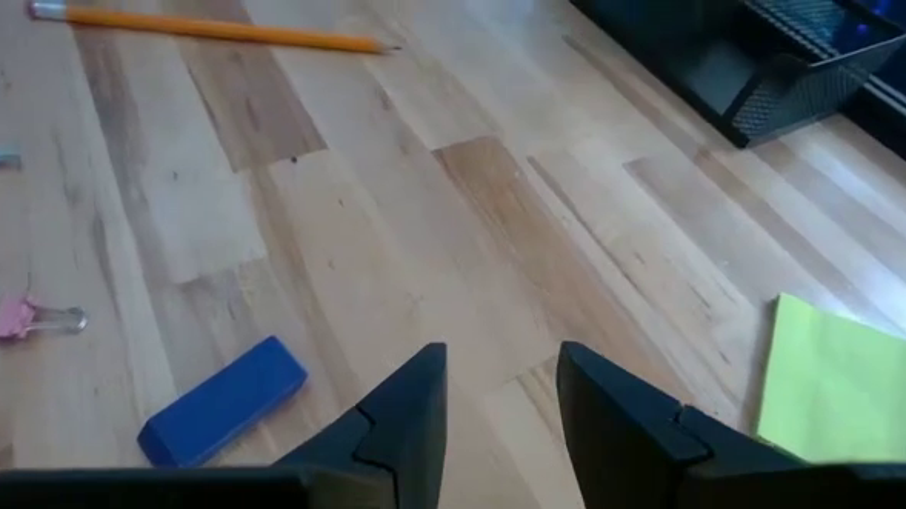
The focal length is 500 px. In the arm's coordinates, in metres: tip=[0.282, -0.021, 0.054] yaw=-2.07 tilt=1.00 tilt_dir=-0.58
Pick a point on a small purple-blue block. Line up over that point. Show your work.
Small purple-blue block: at (188, 431)
Spot straight below the gripper: (470, 457)
Gap right in the image ≈ -0.087 m
Gap up in the image ≈ 0.000 m
Image right, in the arm's axes = (cos(yaw), sin(yaw)) = (cos(-2.07), sin(-2.07)) = (-0.479, -0.878)
Image up, in the arm's axes = (-sin(yaw), cos(yaw)) = (0.878, -0.479)
Move = gap right × image right + gap up × image up = -0.087 × (-0.479, -0.878) + 0.000 × (0.878, -0.479) = (0.042, 0.076) m
Goal = tip + move = (0.282, -0.021) + (0.042, 0.076) = (0.324, 0.055) m
Length of the move = √(0.042² + 0.076²) = 0.087 m
Lined up before the move (within 0.02 m)? 0.087 ≥ 0.02, so no
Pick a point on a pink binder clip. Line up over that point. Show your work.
Pink binder clip: at (20, 317)
Spot straight below the gripper: (470, 457)
Gap right in the image ≈ -0.152 m
Gap up in the image ≈ 0.036 m
Image right, in the arm's axes = (cos(yaw), sin(yaw)) = (cos(-2.07), sin(-2.07)) = (-0.479, -0.878)
Image up, in the arm's axes = (-sin(yaw), cos(yaw)) = (0.878, -0.479)
Move = gap right × image right + gap up × image up = -0.152 × (-0.479, -0.878) + 0.036 × (0.878, -0.479) = (0.104, 0.116) m
Goal = tip + move = (0.282, -0.021) + (0.104, 0.116) = (0.386, 0.095) m
Length of the move = √(0.104² + 0.116²) = 0.156 m
Lined up before the move (within 0.02 m)? 0.156 ≥ 0.02, so no
